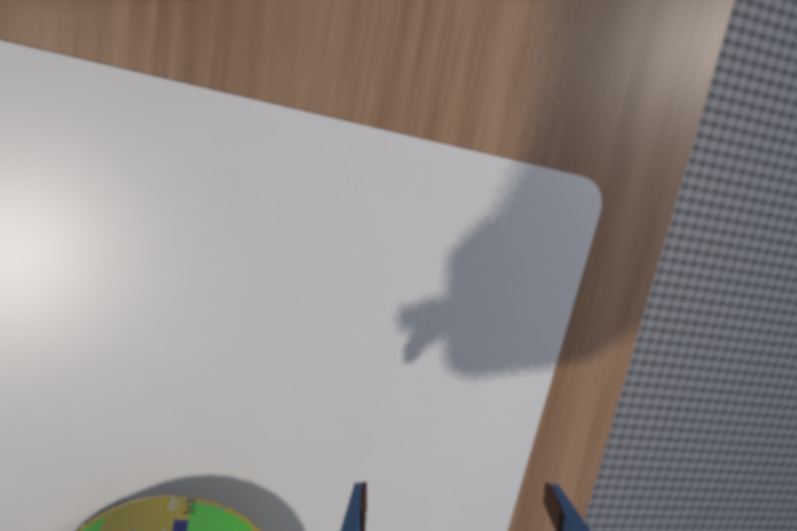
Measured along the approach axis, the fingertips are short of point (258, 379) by 0.059 m.
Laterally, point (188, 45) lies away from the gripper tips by 0.081 m left.
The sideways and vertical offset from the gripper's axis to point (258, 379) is 0.067 m left and 0.009 m up.
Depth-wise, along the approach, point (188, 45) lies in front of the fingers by 0.051 m.
